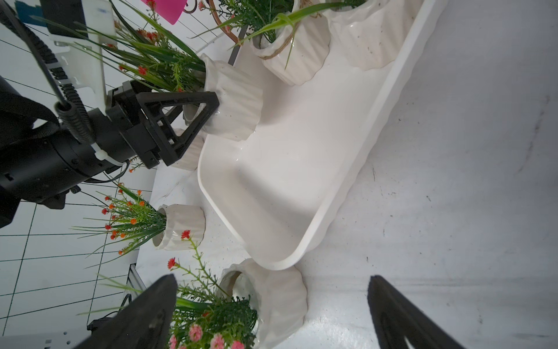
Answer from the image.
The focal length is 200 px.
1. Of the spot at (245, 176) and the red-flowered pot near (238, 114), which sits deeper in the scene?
the spot at (245, 176)
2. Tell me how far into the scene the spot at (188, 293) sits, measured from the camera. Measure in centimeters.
18.5 cm
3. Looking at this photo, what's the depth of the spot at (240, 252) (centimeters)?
33.7 cm
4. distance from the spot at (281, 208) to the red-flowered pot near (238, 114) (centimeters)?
13.8 cm
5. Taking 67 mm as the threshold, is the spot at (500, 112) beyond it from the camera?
yes
